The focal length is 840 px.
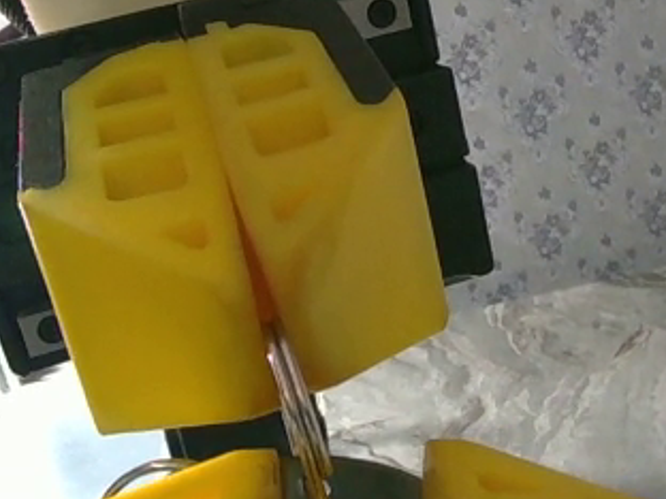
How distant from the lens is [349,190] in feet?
0.315

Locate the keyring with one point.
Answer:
(139, 472)

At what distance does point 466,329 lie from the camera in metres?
0.766

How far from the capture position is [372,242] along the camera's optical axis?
97 mm

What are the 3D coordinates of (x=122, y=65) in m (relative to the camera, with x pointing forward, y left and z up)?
(0.125, 0.032, 0.028)

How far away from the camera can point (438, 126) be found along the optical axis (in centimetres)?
16.6

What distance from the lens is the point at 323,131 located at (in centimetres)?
10.8

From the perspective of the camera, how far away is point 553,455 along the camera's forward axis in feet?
1.926

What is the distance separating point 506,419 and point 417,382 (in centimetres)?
9.2

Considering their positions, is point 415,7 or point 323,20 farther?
point 415,7

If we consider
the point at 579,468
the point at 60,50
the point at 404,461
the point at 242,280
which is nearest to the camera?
the point at 242,280

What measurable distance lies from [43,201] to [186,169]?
0.017 m

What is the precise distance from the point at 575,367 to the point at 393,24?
22.07 inches

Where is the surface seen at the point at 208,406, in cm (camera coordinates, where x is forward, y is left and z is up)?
(9.4, 1.4, -1.7)

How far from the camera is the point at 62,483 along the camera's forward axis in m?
0.671

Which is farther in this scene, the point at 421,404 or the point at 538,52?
the point at 538,52

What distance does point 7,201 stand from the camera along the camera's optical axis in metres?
0.152

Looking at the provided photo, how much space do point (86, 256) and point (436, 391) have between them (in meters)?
0.612
